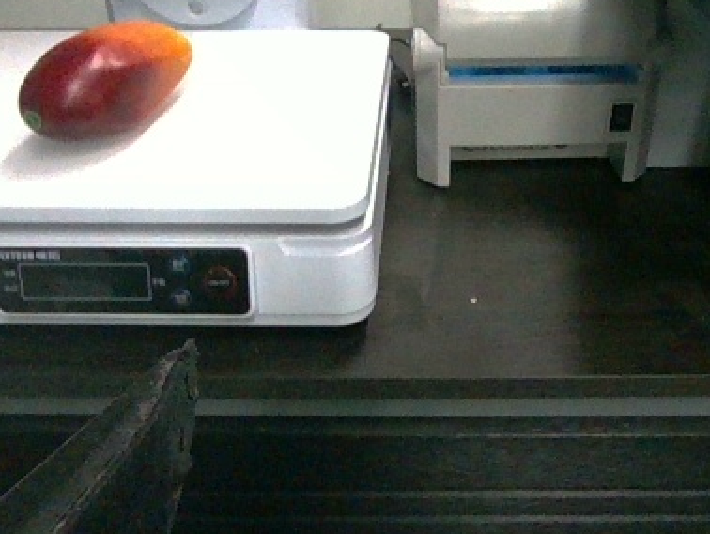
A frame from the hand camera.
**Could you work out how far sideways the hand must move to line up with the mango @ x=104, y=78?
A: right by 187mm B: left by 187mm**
B

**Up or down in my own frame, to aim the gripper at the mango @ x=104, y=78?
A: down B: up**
A

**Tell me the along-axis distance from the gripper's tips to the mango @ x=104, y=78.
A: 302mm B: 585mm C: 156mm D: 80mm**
A

